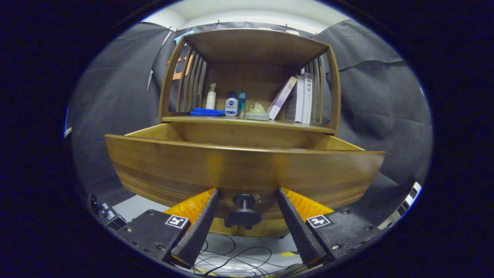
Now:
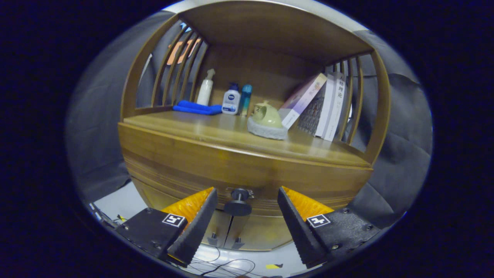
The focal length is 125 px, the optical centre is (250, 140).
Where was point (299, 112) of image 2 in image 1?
[280, 106]
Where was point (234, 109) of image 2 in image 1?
[235, 112]
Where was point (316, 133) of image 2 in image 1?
[295, 119]
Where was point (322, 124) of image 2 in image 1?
[299, 113]
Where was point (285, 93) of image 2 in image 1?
[271, 95]
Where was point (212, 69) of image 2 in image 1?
[213, 83]
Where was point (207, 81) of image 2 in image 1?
[211, 92]
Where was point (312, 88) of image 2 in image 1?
[287, 88]
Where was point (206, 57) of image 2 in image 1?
[207, 73]
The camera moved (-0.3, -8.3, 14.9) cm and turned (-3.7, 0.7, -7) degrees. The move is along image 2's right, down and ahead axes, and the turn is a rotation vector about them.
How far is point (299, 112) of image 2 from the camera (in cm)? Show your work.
Same point in image 1: (280, 106)
Lens distortion: too large to triangulate
Depth ≈ 31.6 cm
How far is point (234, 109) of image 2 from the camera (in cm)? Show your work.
Same point in image 1: (235, 112)
Lens distortion: too large to triangulate
Depth ≈ 44.9 cm
